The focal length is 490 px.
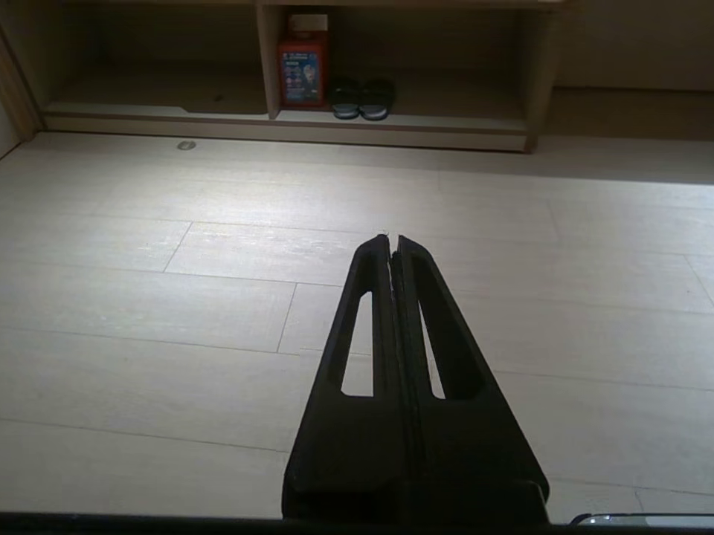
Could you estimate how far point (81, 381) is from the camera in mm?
889

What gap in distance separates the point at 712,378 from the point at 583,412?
0.901ft

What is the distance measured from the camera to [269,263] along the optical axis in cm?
112.7

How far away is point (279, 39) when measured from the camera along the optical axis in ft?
4.868

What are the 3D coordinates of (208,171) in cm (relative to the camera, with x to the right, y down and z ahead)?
(-43.9, -28.6, 142.8)

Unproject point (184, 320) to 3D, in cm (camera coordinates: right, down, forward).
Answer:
(-35.8, 11.0, 99.7)

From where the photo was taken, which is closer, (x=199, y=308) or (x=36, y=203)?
(x=199, y=308)

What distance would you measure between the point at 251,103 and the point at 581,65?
121.9 cm

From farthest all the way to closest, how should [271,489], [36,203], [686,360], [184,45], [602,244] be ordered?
[184,45] → [36,203] → [602,244] → [686,360] → [271,489]

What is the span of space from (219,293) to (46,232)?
1.745 ft

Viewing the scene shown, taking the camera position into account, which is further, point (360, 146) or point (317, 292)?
point (360, 146)

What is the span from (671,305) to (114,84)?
6.087 ft

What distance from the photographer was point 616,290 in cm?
106.5

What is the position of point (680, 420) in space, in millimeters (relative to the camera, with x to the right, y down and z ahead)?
(557, 264, 832)

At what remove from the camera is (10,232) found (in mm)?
1212

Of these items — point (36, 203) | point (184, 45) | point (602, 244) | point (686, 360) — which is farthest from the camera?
point (184, 45)

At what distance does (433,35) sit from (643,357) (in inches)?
53.01

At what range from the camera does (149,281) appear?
1.083 m

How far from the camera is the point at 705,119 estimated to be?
166.9 cm

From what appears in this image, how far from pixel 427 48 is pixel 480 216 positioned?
0.866 metres

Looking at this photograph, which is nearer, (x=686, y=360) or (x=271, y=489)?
(x=271, y=489)

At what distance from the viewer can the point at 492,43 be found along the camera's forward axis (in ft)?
5.792

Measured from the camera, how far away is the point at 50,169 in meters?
1.435
